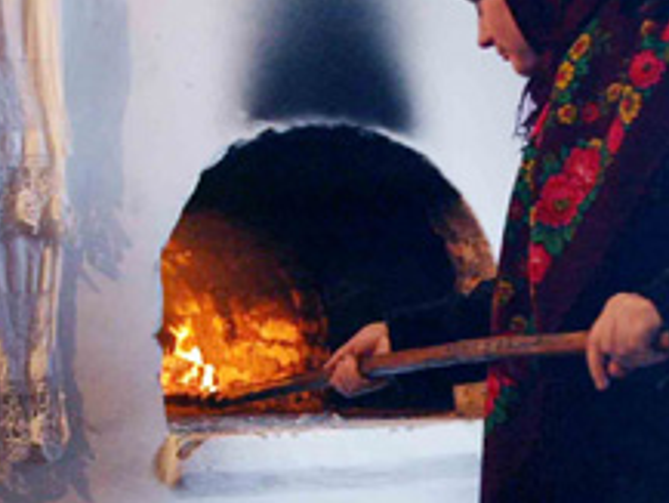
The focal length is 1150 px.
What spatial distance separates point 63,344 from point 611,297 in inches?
45.4

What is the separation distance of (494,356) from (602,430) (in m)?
0.17

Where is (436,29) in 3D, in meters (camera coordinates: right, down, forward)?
(0.23, -0.50, 2.61)

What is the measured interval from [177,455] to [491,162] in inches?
39.9

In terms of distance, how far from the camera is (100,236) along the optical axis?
7.15 feet

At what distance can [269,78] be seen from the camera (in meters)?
2.38

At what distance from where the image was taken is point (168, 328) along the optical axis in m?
3.08

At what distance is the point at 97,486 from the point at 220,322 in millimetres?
994

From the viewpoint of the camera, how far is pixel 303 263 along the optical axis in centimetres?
318

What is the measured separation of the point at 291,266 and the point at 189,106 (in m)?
0.96

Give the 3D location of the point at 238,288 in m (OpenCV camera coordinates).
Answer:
(-0.25, 0.10, 3.14)

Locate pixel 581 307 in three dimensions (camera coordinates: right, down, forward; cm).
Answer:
(31, 7, 139)

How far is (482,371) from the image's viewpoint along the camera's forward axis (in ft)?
6.05

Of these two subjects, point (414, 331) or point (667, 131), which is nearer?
point (667, 131)

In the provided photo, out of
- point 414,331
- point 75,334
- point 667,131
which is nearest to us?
point 667,131

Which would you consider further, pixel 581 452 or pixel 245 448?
pixel 245 448

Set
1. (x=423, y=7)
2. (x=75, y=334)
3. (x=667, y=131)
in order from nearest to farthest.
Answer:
(x=667, y=131), (x=75, y=334), (x=423, y=7)

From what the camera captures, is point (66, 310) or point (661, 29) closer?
point (661, 29)

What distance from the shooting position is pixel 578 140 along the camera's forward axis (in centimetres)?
146

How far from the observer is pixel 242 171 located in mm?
2988

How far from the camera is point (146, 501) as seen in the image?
2179 mm

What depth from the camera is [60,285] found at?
2104mm

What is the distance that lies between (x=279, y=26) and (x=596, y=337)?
1324mm
